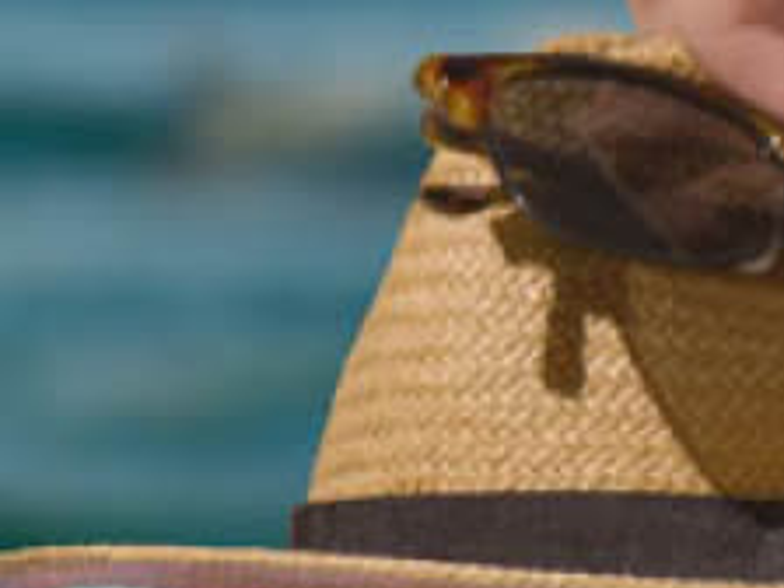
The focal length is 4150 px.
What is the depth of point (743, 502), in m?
0.626
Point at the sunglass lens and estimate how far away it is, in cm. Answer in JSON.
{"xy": [638, 169], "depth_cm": 64.2}
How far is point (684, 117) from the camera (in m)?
0.638
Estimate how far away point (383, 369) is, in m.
0.666
